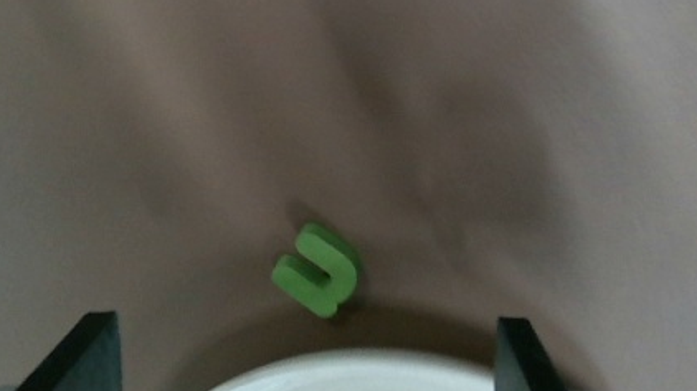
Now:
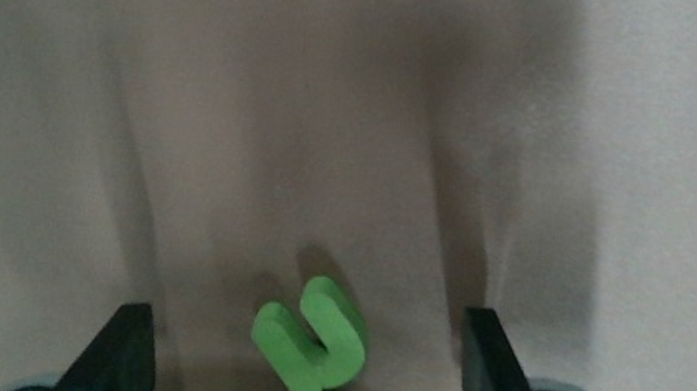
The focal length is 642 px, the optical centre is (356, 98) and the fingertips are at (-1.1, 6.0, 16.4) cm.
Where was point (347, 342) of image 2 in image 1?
[341, 265]
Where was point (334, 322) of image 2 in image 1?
[327, 253]
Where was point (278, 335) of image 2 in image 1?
[292, 276]
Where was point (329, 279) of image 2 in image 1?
[316, 224]
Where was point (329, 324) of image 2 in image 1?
[323, 255]
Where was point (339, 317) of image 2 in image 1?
[329, 248]
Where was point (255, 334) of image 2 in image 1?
[273, 277]
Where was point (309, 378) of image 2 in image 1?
[325, 300]
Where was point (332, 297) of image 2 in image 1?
[320, 236]
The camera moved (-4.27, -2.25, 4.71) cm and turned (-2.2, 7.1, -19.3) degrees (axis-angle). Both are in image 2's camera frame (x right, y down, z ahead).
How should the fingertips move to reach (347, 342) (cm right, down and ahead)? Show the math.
In image 1: (341, 265)
Lens distortion: small
Corrected for the turn = (341, 265) rotated by (2.2, -7.1, 19.3) degrees = (212, 214)
Disparity in x = 212 - 347 = -135 px
Pixels from centre = 212 - 356 = -144 px
Depth = (focal length × move right - pixels from centre × move ahead) / disparity = (642 × (-4.27) - (-144) × 4.71) / (-135) = (-2741.34 - (-678.24)) / (-135) = -2063.1 / (-135) = 15.3 cm
Right of the camera = (x - centre x) × depth / focal length = (347 - 356) × 15.3 / 642 = -0.2 cm
Down from the camera = (y - centre y) × depth / focal length = (342 - 98) × 15.3 / 642 = 5.8 cm
From the fingertips = (right, down, depth) - fingertips = (-0.2, 5.8, 15.3) - (-1.1, 6.0, 16.4) = (0.9, -0.2, -1.1) cm
Between the fingers? yes
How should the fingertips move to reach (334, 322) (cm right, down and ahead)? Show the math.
In image 1: (327, 253)
Lens distortion: small
Corrected for the turn = (327, 253) rotated by (2.2, -7.1, 19.3) degrees = (202, 198)
Disparity in x = 202 - 334 = -132 px
Pixels from centre = 202 - 356 = -154 px
Depth = (focal length × move right - pixels from centre × move ahead) / disparity = (642 × (-4.27) - (-154) × 4.71) / (-132) = (-2741.34 - (-725.34)) / (-132) = -2016 / (-132) = 15.3 cm
Right of the camera = (x - centre x) × depth / focal length = (334 - 356) × 15.3 / 642 = -0.5 cm
Down from the camera = (y - centre y) × depth / focal length = (322 - 98) × 15.3 / 642 = 5.3 cm
From the fingertips = (right, down, depth) - fingertips = (-0.5, 5.3, 15.3) - (-1.1, 6.0, 16.4) = (0.6, -0.7, -1.1) cm
Between the fingers? yes
